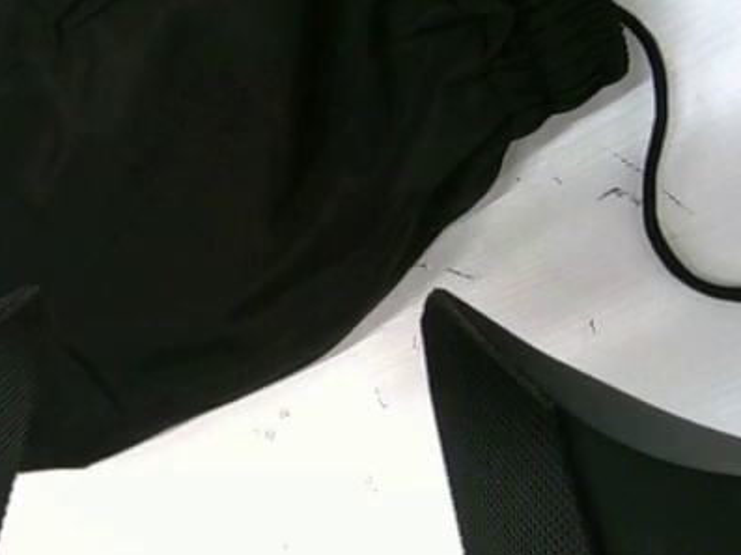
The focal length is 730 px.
Query: Along the gripper's pointing direction, would the fabric @ (x=185, y=86) lie beyond a 0.05m advance? Return a boolean.
Result: true
Query: What's the fingertip-to-target distance if the target is the drawstring @ (x=650, y=47)? Measure in metres.
Result: ~0.191m
Query: If the jaws kept going straight ahead, would they pass within 0.02m of the fabric @ (x=185, y=86)? Return a boolean.
Result: false
